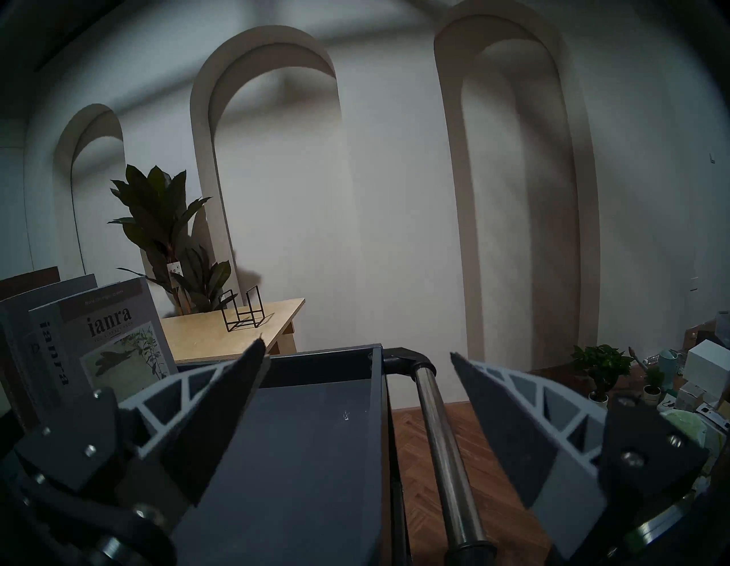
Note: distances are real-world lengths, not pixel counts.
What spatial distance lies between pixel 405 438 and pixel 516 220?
4.368 ft

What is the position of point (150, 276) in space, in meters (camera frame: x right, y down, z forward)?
(-1.240, -0.033, 1.503)

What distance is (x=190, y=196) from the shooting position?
1400mm

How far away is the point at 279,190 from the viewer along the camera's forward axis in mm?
1563

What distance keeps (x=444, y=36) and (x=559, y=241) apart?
1.352m

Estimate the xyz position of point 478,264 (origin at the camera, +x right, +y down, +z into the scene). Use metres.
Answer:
(0.682, -0.097, 1.582)

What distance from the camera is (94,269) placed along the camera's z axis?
171.9cm

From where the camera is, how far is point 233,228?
1.624 metres

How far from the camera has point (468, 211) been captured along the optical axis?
1528 millimetres

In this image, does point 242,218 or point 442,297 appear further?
point 242,218

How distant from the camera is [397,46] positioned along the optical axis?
1206 millimetres

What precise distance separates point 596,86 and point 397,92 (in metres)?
1.111

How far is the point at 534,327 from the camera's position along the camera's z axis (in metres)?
1.632

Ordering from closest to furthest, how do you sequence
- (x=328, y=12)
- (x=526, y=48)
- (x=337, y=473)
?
(x=337, y=473), (x=328, y=12), (x=526, y=48)

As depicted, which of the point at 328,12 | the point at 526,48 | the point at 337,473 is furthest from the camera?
the point at 526,48

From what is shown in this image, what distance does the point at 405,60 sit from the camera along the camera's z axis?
1.219 metres

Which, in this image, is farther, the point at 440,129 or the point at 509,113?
the point at 509,113

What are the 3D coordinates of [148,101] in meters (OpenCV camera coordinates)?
(-1.208, -1.026, 1.302)

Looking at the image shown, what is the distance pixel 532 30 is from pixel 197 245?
2287mm

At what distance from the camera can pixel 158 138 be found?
1.345 metres

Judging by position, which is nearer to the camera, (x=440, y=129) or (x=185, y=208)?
(x=440, y=129)

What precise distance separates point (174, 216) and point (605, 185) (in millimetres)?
2258

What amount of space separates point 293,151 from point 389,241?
0.754 meters
